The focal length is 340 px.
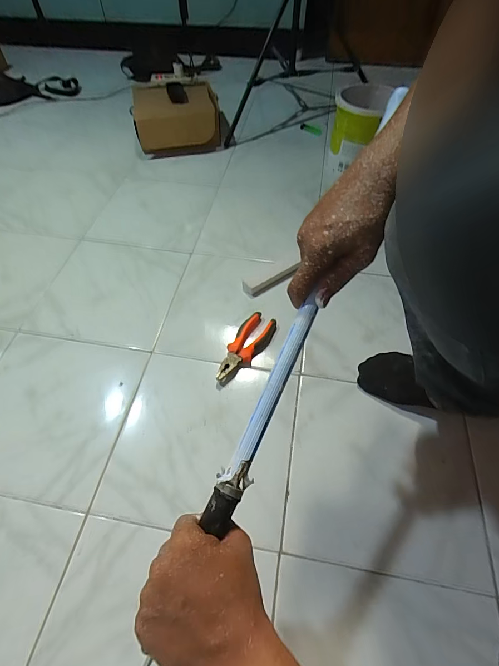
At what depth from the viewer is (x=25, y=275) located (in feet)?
2.69

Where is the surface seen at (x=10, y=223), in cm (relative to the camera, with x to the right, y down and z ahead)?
(-68.9, -31.4, 97.8)

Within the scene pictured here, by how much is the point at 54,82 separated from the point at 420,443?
6.643 feet

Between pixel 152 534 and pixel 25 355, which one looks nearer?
pixel 152 534

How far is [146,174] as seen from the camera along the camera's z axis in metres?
1.14

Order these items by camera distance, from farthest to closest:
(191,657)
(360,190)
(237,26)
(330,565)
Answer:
(237,26), (330,565), (360,190), (191,657)

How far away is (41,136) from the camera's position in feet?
4.04

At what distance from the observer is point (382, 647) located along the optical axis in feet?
1.42

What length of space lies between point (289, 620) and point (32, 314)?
2.471ft

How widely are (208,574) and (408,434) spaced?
0.46m

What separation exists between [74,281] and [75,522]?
500 mm

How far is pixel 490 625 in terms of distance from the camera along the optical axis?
443mm

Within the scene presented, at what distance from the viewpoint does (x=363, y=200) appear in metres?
0.33

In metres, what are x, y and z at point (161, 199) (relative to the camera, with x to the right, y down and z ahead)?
(-0.270, -0.406, 1.044)

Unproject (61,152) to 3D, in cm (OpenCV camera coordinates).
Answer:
(-63.5, -60.7, 115.7)

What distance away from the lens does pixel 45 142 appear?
1.21m

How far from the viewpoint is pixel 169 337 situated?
72.8cm

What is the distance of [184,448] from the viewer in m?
0.58

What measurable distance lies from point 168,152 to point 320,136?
0.59 m

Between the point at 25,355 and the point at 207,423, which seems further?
the point at 25,355

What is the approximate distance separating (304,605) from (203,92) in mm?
1568

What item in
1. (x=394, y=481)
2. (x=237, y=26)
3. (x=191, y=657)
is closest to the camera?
(x=191, y=657)

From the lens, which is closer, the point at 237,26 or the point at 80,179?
the point at 80,179
